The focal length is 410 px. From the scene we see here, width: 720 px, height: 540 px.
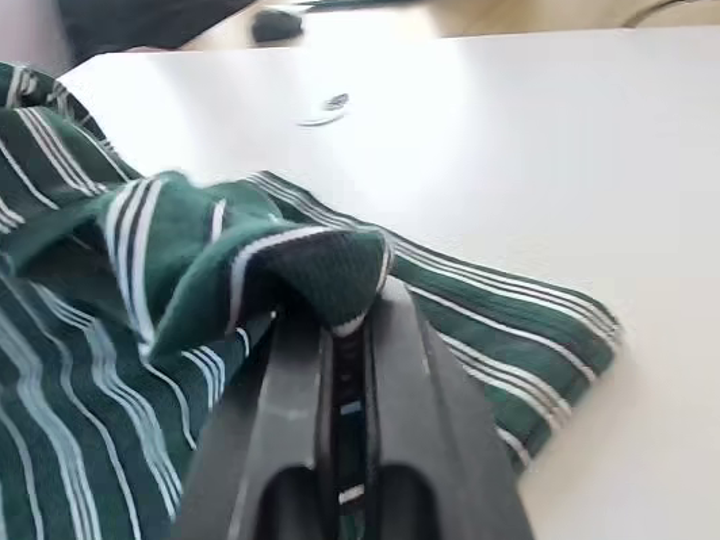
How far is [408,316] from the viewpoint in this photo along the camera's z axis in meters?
0.07

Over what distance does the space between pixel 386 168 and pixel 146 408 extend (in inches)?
8.12

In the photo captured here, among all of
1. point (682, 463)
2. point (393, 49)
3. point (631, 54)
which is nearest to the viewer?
point (682, 463)

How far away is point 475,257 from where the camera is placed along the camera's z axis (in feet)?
0.69

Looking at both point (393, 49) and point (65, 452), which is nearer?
point (65, 452)

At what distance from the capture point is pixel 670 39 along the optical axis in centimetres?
30.0

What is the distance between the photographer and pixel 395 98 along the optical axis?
0.35m

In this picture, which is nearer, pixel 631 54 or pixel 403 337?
pixel 403 337

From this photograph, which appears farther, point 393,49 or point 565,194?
point 393,49

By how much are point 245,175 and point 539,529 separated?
0.982 feet

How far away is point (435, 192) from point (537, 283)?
3.62 inches

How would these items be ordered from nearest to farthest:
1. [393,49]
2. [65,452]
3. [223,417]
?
[223,417], [65,452], [393,49]

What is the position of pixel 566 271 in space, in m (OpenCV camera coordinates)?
(0.093, 0.001, 0.192)

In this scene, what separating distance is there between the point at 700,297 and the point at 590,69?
0.20 m

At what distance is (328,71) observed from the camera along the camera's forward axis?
437mm

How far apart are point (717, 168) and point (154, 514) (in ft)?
0.99

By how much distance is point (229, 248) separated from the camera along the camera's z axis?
0.07 metres

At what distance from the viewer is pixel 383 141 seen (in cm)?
31.2

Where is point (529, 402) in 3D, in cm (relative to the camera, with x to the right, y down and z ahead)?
(6.1, 4.8, 15.2)

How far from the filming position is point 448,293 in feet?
0.64

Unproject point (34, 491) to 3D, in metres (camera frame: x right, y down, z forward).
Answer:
(-0.144, 0.098, 0.173)

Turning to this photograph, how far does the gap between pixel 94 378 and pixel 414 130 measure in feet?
0.86

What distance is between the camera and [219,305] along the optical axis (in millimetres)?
68
